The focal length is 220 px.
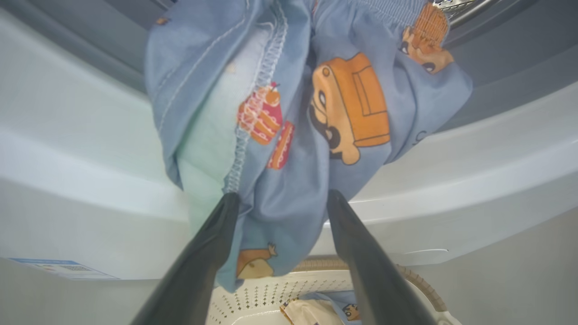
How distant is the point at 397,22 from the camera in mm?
106

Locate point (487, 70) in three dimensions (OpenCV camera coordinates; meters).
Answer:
(0.110, -0.046, 0.121)

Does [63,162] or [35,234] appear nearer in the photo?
[63,162]

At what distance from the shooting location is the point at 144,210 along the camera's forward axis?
0.457ft

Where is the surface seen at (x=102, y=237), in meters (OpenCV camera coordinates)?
(-0.136, 0.061, 0.161)

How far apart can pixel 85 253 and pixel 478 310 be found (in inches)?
21.49

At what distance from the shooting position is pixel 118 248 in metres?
0.182

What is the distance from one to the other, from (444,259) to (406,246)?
6.65 inches

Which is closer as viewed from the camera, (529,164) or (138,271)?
(529,164)

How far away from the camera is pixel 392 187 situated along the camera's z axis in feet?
0.555

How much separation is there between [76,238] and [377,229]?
0.238 m

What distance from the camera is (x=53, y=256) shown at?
17.9 centimetres

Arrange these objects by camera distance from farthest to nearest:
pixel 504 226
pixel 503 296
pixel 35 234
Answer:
pixel 503 296 > pixel 504 226 > pixel 35 234

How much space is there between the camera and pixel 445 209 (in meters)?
0.178

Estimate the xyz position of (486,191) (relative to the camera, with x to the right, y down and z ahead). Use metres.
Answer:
(0.151, 0.028, 0.166)

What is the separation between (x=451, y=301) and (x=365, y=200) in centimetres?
34.5

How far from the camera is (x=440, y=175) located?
6.39 inches

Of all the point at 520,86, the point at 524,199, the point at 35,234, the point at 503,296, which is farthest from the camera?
the point at 503,296

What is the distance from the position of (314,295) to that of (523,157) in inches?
10.88

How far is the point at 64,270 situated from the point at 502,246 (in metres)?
0.695

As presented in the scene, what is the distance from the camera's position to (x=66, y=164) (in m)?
0.109

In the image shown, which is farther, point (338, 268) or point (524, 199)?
point (338, 268)

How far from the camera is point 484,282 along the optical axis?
0.384m
